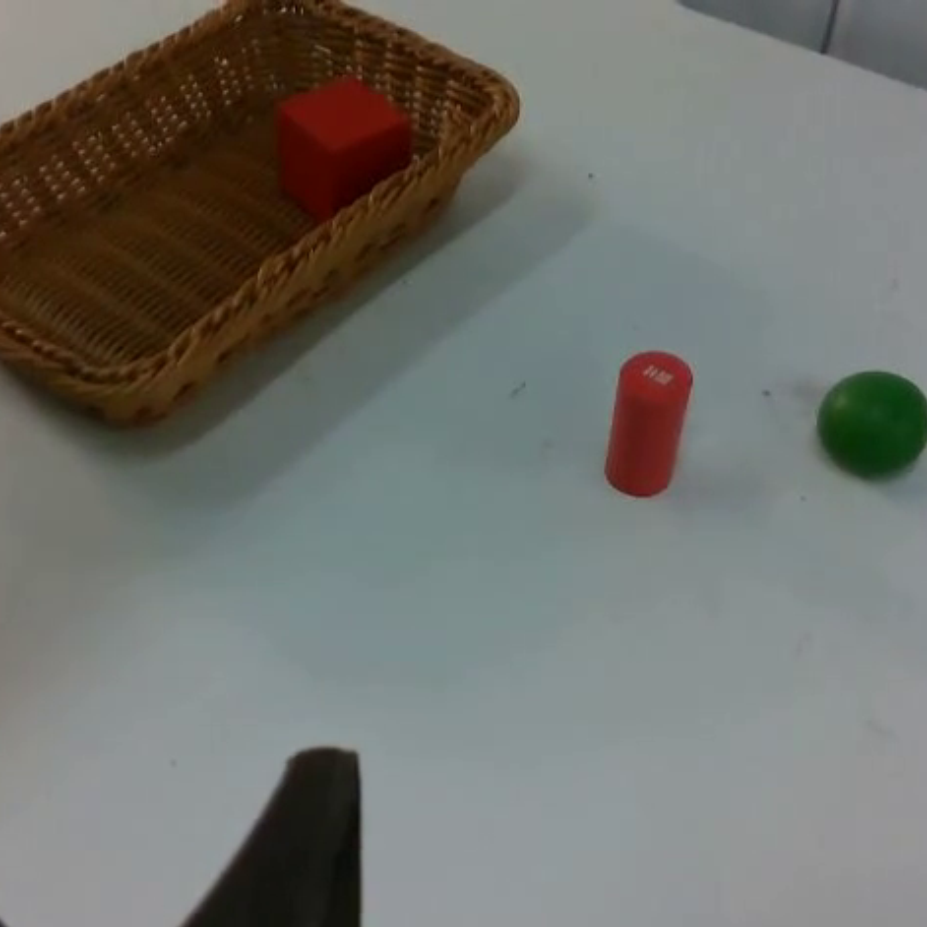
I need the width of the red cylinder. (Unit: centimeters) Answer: Close to 2.9 centimeters.
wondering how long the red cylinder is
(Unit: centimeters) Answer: I'd say 6.5 centimeters.
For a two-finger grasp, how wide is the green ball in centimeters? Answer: It measures about 4.4 centimeters.
